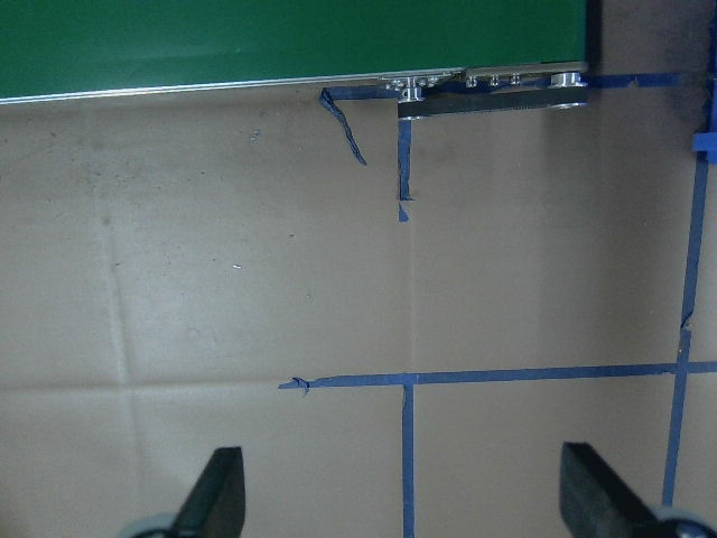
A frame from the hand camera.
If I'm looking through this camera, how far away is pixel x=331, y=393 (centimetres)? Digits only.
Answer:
45.9
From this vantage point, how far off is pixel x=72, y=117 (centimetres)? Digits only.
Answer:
40.8
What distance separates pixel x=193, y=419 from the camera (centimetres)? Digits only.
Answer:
46.5
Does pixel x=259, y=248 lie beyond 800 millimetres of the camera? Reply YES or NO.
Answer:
NO
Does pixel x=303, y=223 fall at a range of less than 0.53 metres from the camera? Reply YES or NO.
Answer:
YES
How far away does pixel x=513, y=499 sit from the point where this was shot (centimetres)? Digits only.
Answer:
48.1
